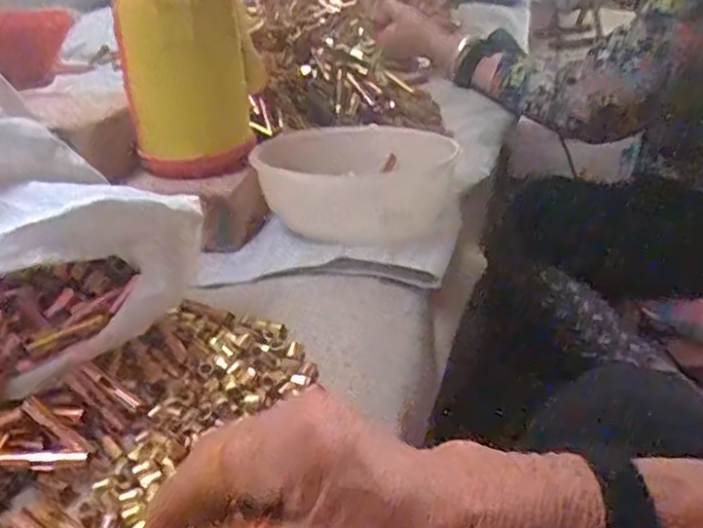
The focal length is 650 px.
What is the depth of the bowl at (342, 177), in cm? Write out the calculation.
Edge pixels: (249, 162), (459, 149)
True size: about 16.5 cm
Size in pixels = sqrt((459 - 249)^2 + (162 - 149)^2) = 210 px
Depth = focal length * true size / size in pixels = 650 * 16.5 / 210 = 51.1 cm
